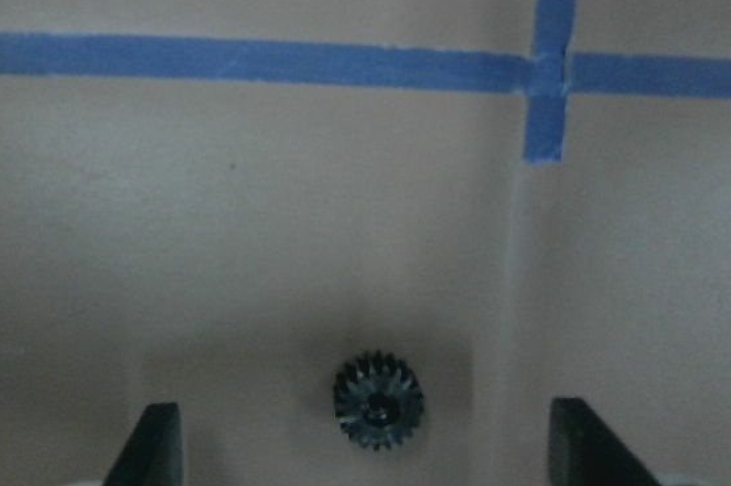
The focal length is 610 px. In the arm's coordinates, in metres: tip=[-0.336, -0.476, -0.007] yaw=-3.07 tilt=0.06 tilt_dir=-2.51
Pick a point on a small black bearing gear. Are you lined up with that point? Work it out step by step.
Small black bearing gear: at (379, 399)
Going straight down, the gripper lands at: (361, 413)
Gap right in the image ~ 0.004 m
Gap up in the image ~ 0.006 m
Image right, in the arm's axes = (cos(yaw), sin(yaw)) = (cos(-3.07), sin(-3.07)) = (-0.997, -0.072)
Image up, in the arm's axes = (-sin(yaw), cos(yaw)) = (0.072, -0.997)
Move = gap right * image right + gap up * image up = 0.004 * (-0.997, -0.072) + 0.006 * (0.072, -0.997) = (-0.004, -0.006) m
Goal = tip + move = (-0.336, -0.476) + (-0.004, -0.006) = (-0.340, -0.482) m
Length of the move = sqrt((-0.004)**2 + (-0.006)**2) = 0.007 m
Lined up (within 0.02 m)? 0.007 < 0.02, so yes
